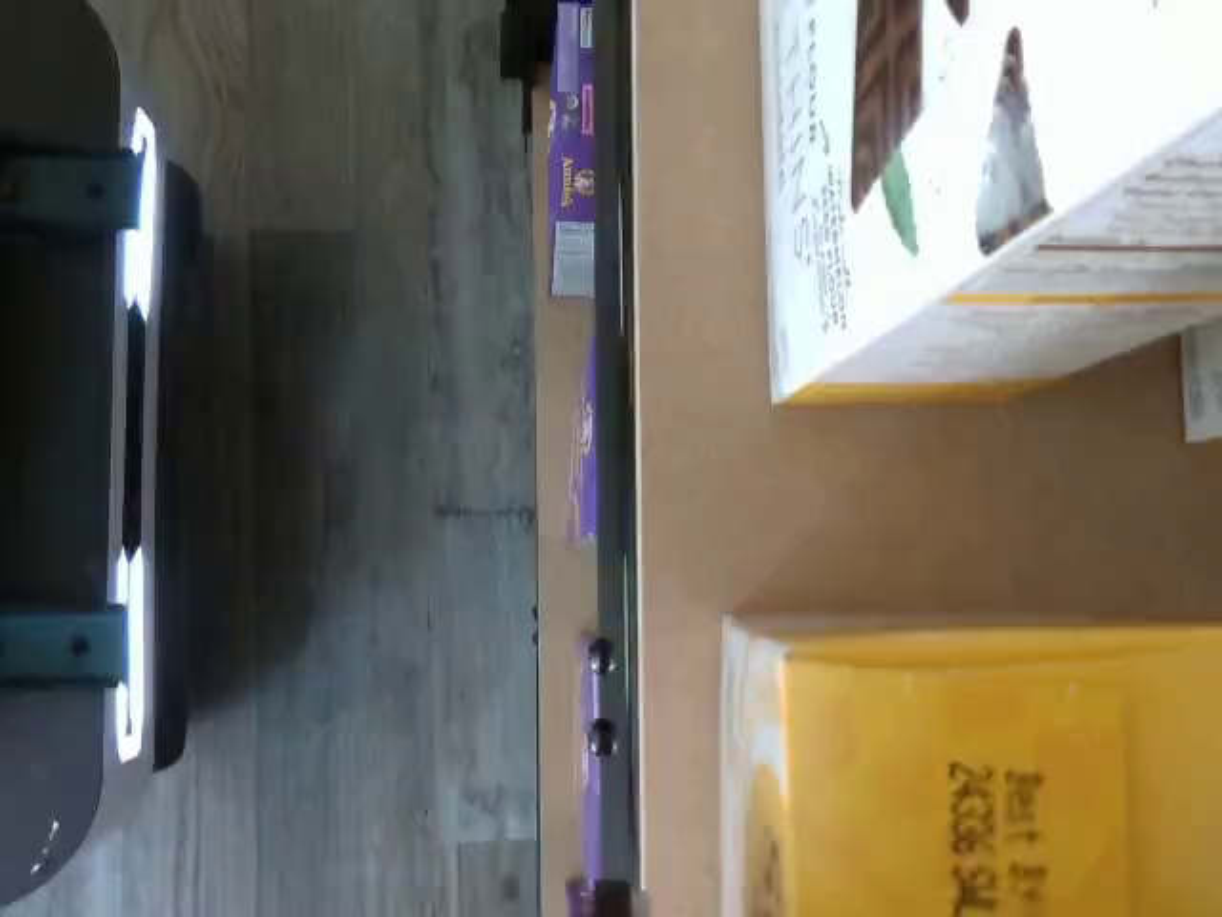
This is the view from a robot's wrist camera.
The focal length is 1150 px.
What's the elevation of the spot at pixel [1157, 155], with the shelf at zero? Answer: Its height is 0.147 m.
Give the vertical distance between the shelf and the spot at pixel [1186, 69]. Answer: Its height is 0.155 m.
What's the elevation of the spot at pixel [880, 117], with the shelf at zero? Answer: Its height is 0.083 m.
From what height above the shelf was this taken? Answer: It's 0.245 m up.
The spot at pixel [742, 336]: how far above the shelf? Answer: Its height is 0.000 m.
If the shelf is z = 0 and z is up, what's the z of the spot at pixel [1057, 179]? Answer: Its height is 0.132 m.
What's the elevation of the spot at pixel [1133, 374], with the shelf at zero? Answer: Its height is 0.000 m.
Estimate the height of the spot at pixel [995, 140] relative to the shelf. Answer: Its height is 0.120 m.
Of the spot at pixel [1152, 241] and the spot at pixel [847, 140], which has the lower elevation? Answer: The spot at pixel [847, 140] is lower.
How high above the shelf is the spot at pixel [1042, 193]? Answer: Its height is 0.129 m.
